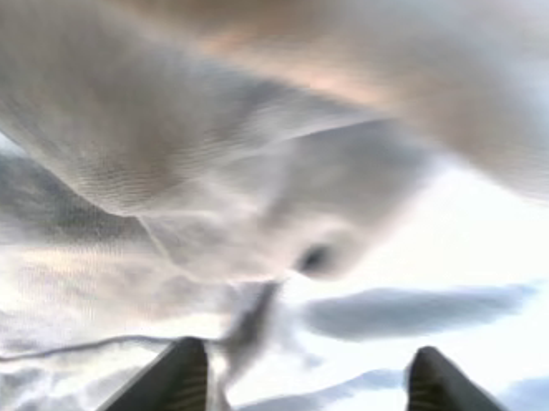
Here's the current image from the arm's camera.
Of the point at x=55, y=368 and the point at x=50, y=193, which sits deeper in the scene? Format: JSON
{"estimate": "point at x=55, y=368"}
quick q: the point at x=166, y=251 under 7 cm from the cam? Format: JSON
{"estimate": false}
How far from the camera would you say the point at x=297, y=333 is in centimetres? Format: JSON
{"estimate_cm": 14.9}
Estimate the true distance between the point at x=50, y=193 and the point at x=136, y=58. Measure in centimetres. Format: JSON
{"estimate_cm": 4.5}
Please estimate how far the point at x=55, y=368 lies from the point at x=297, y=333. Measure in centimetres. Format: JSON
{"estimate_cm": 7.9}
Does the camera see the point at x=178, y=246 at a greater distance than the point at x=136, y=58? Format: JSON
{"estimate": true}
